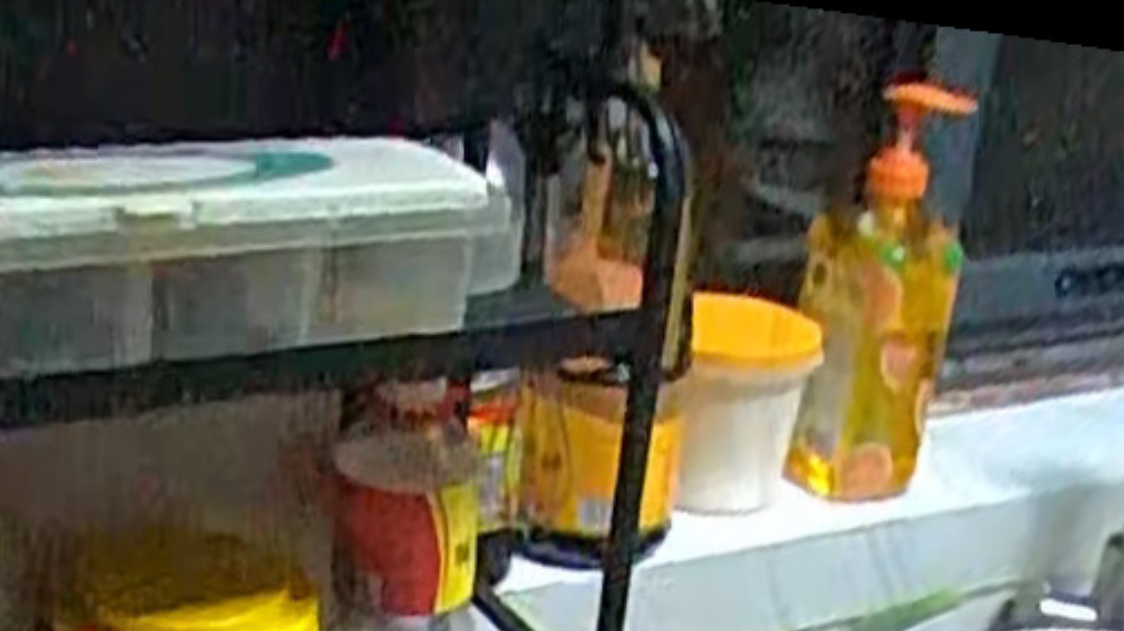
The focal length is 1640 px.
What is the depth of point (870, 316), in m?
1.008
